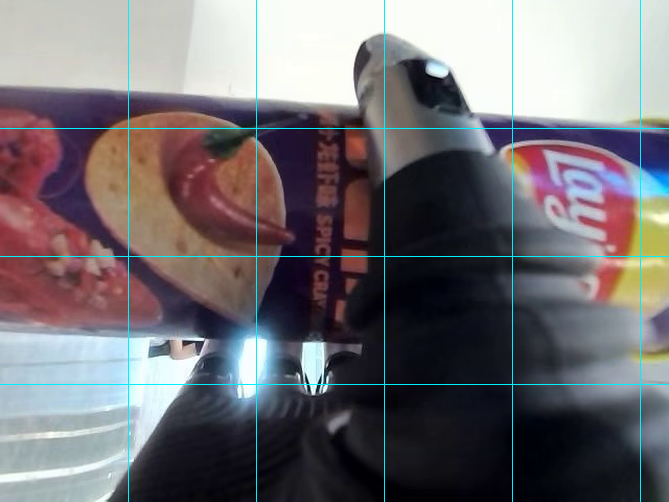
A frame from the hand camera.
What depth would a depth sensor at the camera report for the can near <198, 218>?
8.1 cm, roughly.
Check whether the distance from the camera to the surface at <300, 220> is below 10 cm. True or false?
true
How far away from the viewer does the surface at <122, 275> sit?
Roughly 8.0 cm from the viewpoint.
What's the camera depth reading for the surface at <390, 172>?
Maybe 6.6 cm.
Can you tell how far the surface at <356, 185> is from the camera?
8.2 cm.
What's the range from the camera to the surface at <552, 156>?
8.5 cm or so.
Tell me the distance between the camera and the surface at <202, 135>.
The depth is 8.2 cm.
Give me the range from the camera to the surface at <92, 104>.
Close to 8.3 cm.
